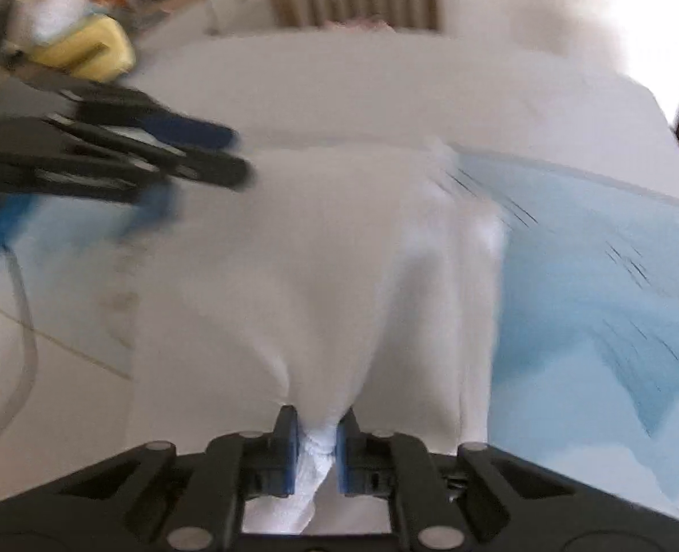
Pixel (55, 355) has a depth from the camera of 12.5 inches.
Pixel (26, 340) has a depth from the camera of 13.2 inches.
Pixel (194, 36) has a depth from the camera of 35.9 inches.
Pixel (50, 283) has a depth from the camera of 14.8 inches.
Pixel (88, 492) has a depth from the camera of 2.4 inches.
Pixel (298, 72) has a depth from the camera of 20.1 inches.
